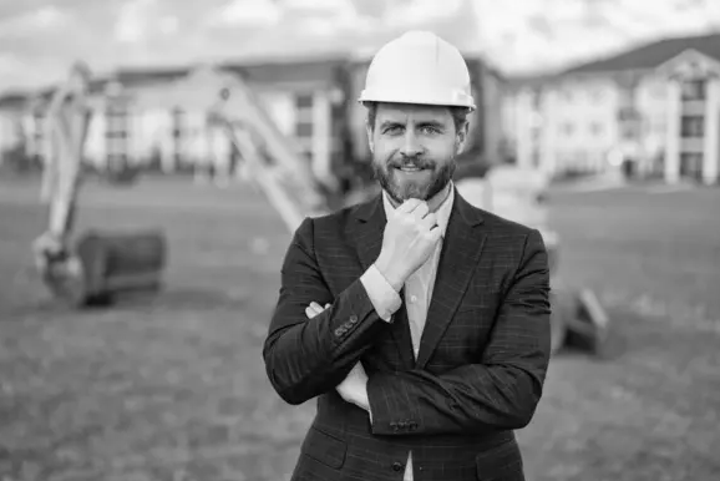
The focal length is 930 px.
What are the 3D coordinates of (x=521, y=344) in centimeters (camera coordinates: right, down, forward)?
(35, 23, 203)

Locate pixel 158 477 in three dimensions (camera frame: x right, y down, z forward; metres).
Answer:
(-1.10, 1.30, 5.08)

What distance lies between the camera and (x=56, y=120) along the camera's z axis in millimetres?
11275

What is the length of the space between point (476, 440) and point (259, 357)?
6509 millimetres

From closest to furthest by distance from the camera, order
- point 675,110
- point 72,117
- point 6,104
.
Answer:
point 72,117 < point 675,110 < point 6,104

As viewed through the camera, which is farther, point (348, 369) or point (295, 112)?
point (295, 112)

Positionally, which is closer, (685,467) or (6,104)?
(685,467)

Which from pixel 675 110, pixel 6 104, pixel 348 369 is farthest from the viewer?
pixel 6 104

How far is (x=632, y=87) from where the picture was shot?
62.6m

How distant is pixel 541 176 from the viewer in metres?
8.21

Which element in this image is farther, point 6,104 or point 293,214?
point 6,104

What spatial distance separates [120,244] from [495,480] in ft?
33.5

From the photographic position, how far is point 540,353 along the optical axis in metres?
2.06

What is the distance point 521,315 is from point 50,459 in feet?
13.5

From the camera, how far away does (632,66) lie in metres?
62.0

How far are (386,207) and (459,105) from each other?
0.29 metres

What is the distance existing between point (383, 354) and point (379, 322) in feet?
0.64

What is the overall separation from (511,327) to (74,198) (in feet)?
34.1

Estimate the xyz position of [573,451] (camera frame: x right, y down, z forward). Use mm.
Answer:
(1290, 1275, 5622)

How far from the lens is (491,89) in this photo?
9005mm

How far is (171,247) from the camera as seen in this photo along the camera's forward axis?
18106mm

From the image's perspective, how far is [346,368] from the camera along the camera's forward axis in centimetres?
189

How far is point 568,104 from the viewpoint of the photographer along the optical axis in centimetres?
6913
